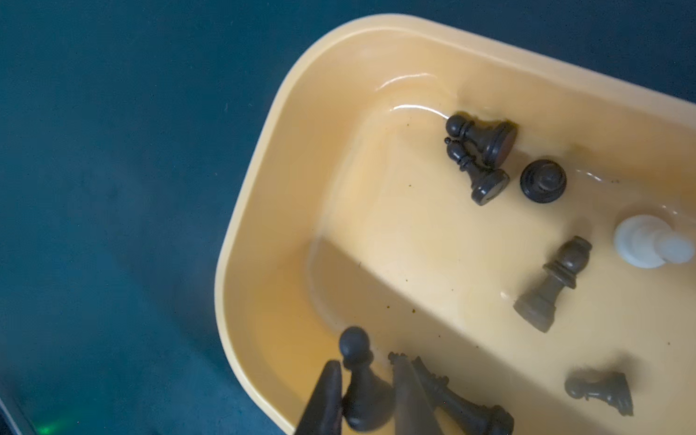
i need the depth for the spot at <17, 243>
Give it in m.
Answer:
roughly 0.363 m
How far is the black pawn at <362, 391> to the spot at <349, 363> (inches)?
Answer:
roughly 0.3 in
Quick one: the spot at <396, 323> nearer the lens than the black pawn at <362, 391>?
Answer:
no
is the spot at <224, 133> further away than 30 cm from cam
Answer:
no
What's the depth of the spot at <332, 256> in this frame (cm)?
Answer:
roughly 19.7 cm
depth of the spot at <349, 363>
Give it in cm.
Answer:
roughly 9.0 cm
